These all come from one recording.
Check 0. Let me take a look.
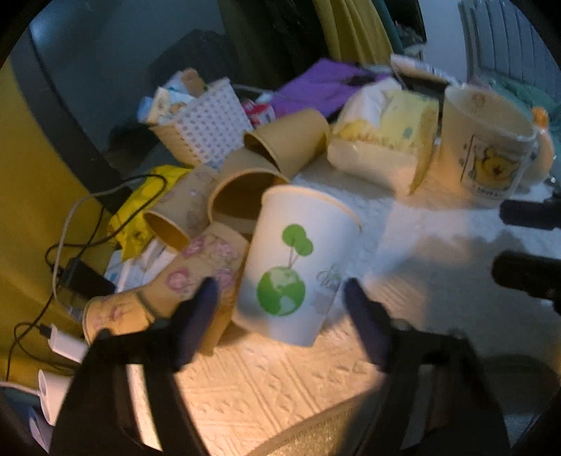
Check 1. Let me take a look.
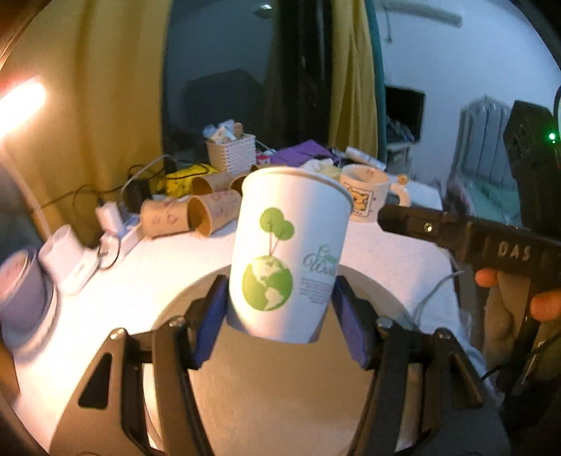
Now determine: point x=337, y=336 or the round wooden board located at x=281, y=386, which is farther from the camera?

Point x=337, y=336

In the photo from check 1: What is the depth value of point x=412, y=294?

0.240 m

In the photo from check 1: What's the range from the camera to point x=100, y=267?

0.277 m

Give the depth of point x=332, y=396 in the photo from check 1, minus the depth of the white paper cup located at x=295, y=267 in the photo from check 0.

0.041 m

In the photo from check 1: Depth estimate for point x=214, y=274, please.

0.284 m

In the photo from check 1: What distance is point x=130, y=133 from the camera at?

0.315 m

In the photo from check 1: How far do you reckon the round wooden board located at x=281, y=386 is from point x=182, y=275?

0.203 m

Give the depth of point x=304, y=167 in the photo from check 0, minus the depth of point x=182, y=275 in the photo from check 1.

-0.048 m

